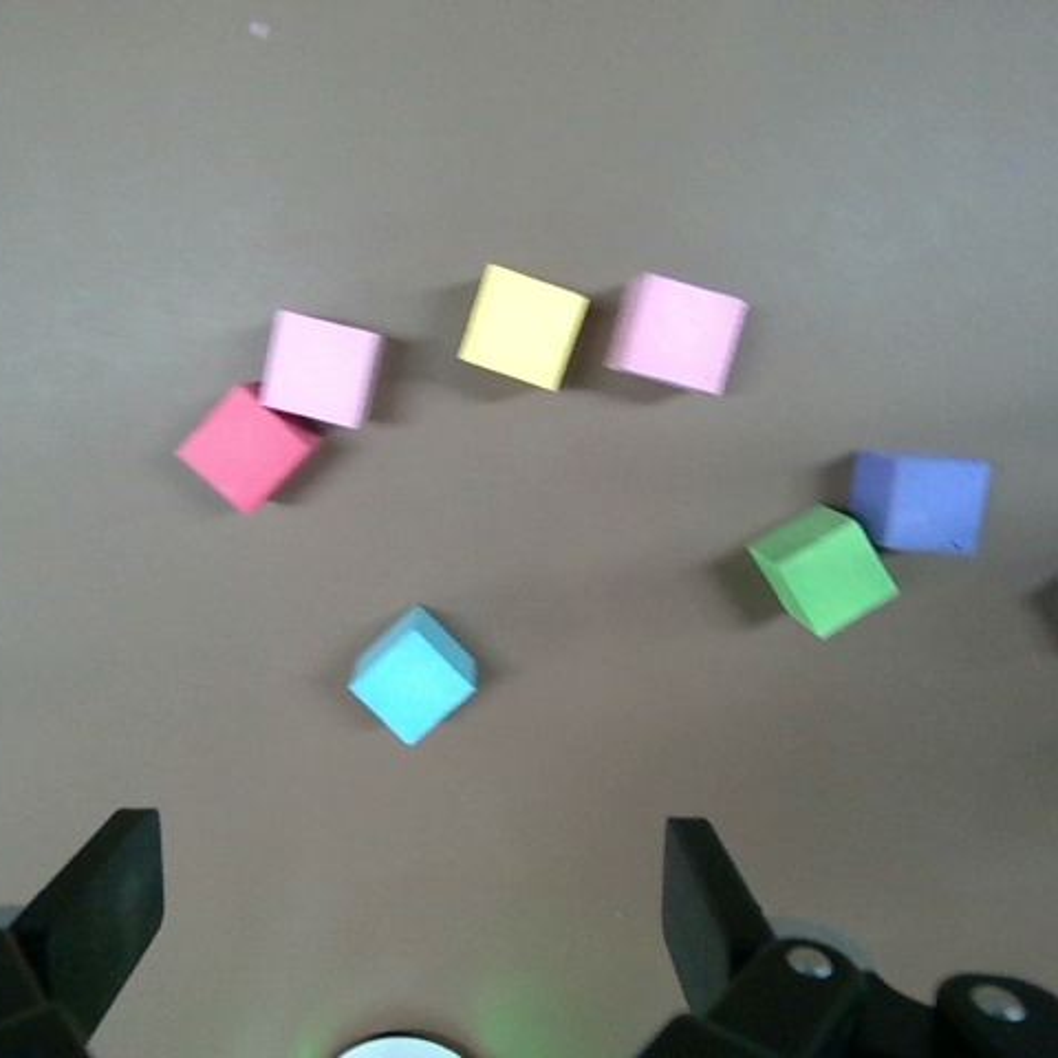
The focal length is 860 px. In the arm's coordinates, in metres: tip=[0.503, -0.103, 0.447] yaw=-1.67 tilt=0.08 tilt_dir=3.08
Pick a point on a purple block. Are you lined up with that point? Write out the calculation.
Purple block: pixel (320, 364)
Spot straight below the gripper: (451, 521)
Gap right in the image ~ -0.077 m
Gap up in the image ~ 0.109 m
Image right, in the arm's axes = (cos(yaw), sin(yaw)) = (cos(-1.67), sin(-1.67)) = (-0.099, -0.995)
Image up, in the arm's axes = (-sin(yaw), cos(yaw)) = (0.995, -0.099)
Move = gap right * image right + gap up * image up = -0.077 * (-0.099, -0.995) + 0.109 * (0.995, -0.099) = (0.116, 0.066) m
New position = tip + move = (0.503, -0.103) + (0.116, 0.066) = (0.619, -0.037) m
Length of the move = sqrt(0.116**2 + 0.066**2) = 0.133 m
Lined up (within 0.02 m)? 0.133 >= 0.02, so no
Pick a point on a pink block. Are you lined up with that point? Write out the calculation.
Pink block: pixel (677, 329)
Spot straight below the gripper: (451, 521)
Gap right in the image ~ 0.144 m
Gap up in the image ~ 0.128 m
Image right, in the arm's axes = (cos(yaw), sin(yaw)) = (cos(-1.67), sin(-1.67)) = (-0.099, -0.995)
Image up, in the arm's axes = (-sin(yaw), cos(yaw)) = (0.995, -0.099)
Move = gap right * image right + gap up * image up = 0.144 * (-0.099, -0.995) + 0.128 * (0.995, -0.099) = (0.113, -0.156) m
New position = tip + move = (0.503, -0.103) + (0.113, -0.156) = (0.616, -0.259) m
Length of the move = sqrt(0.113**2 + (-0.156)**2) = 0.193 m
Lined up (within 0.02 m)? 0.193 >= 0.02, so no
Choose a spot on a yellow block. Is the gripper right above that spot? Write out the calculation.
Yellow block: pixel (521, 331)
Spot straight below the gripper: (451, 521)
Gap right in the image ~ 0.047 m
Gap up in the image ~ 0.127 m
Image right, in the arm's axes = (cos(yaw), sin(yaw)) = (cos(-1.67), sin(-1.67)) = (-0.099, -0.995)
Image up, in the arm's axes = (-sin(yaw), cos(yaw)) = (0.995, -0.099)
Move = gap right * image right + gap up * image up = 0.047 * (-0.099, -0.995) + 0.127 * (0.995, -0.099) = (0.122, -0.059) m
New position = tip + move = (0.503, -0.103) + (0.122, -0.059) = (0.625, -0.162) m
Length of the move = sqrt(0.122**2 + (-0.059)**2) = 0.136 m
Lined up (within 0.02 m)? 0.136 >= 0.02, so no
